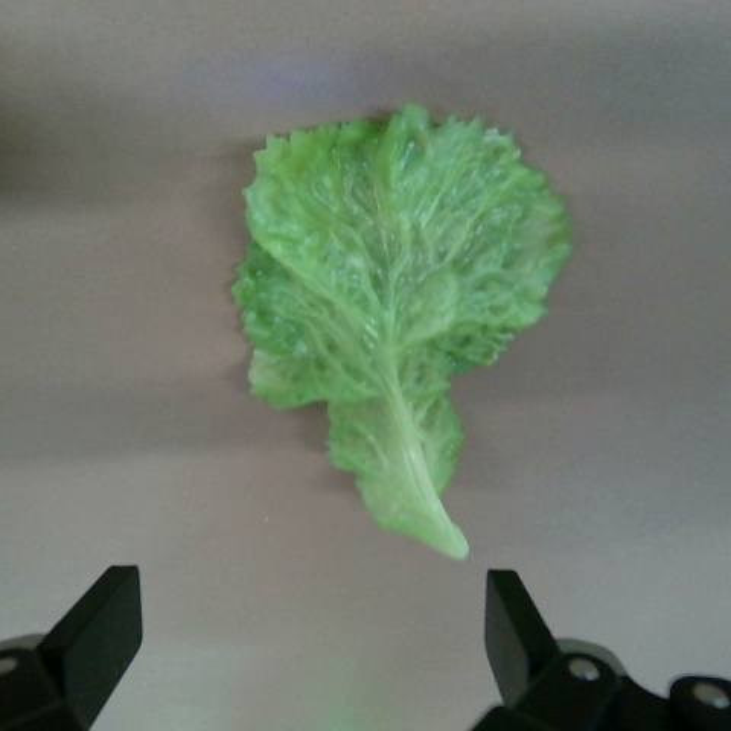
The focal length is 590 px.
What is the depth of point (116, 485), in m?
0.27
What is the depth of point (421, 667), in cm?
36.8
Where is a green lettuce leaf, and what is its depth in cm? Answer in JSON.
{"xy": [408, 244], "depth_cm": 19.5}
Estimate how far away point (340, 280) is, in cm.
19.4
